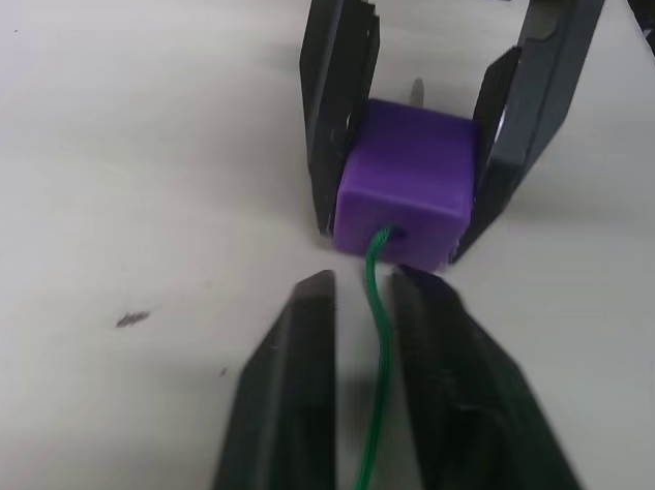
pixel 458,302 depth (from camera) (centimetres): 8
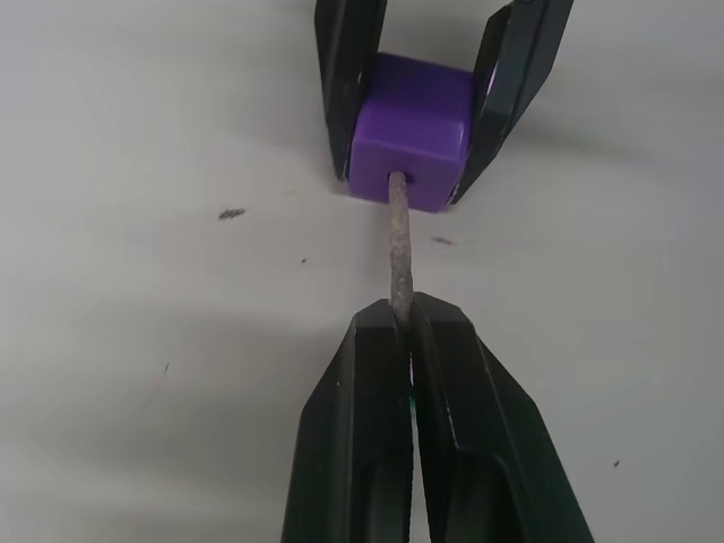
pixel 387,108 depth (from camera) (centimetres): 11
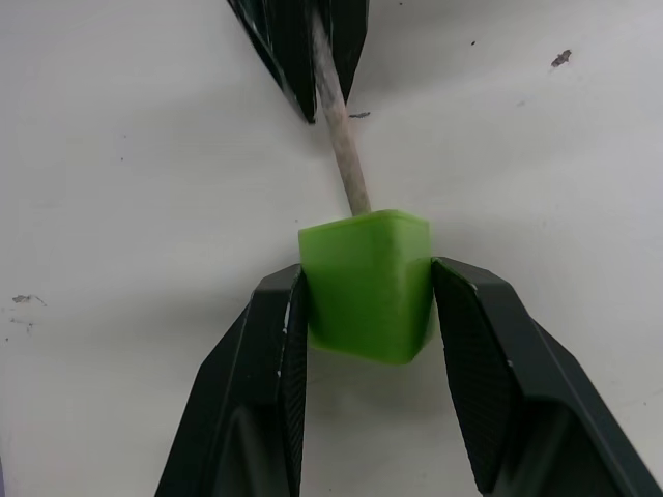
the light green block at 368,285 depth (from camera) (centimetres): 8
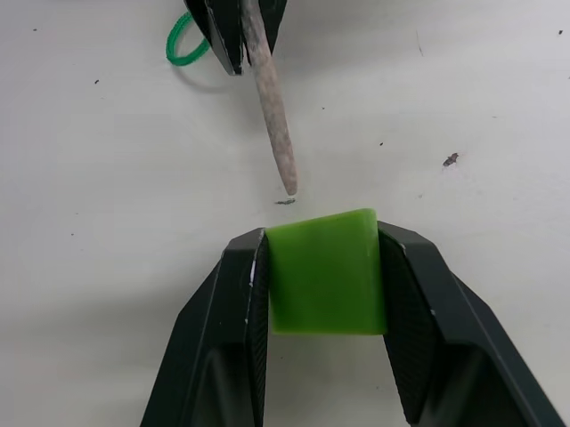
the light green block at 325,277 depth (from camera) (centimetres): 8
